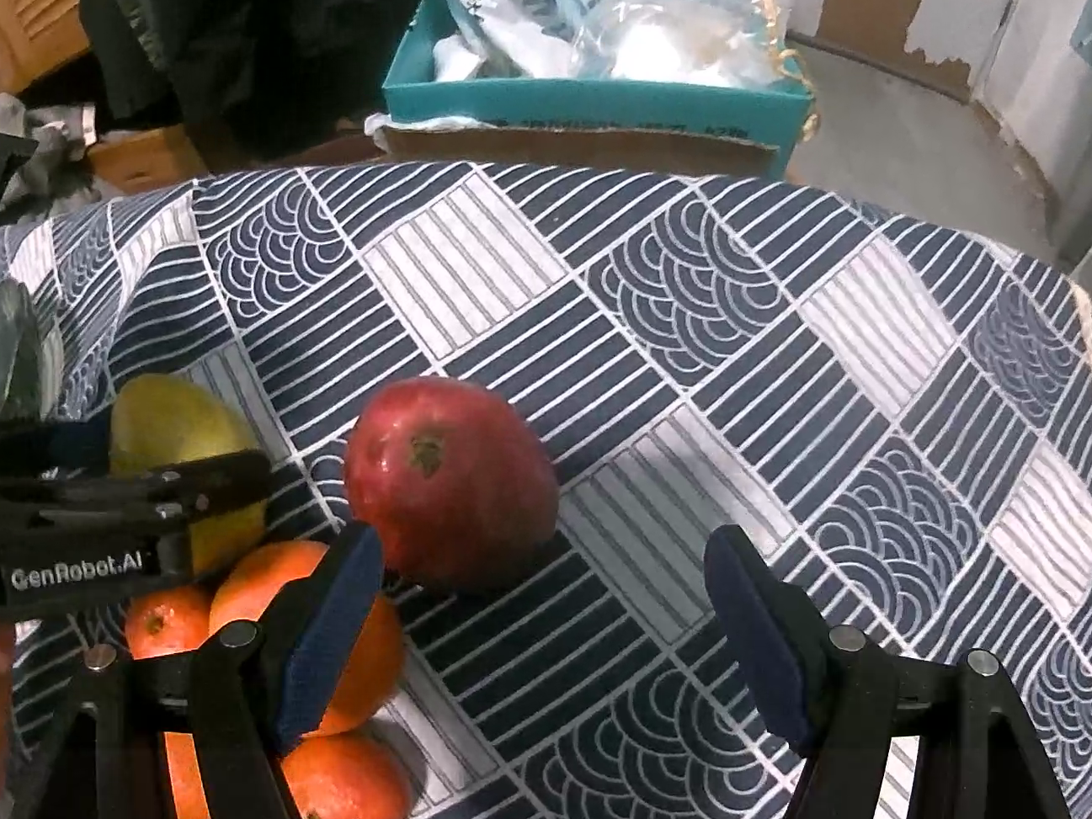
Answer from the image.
the teal box/the red apple located at 450,475 farther from lens = teal box
the red apple located at 450,475 width estimate (centimeters) = 6.6
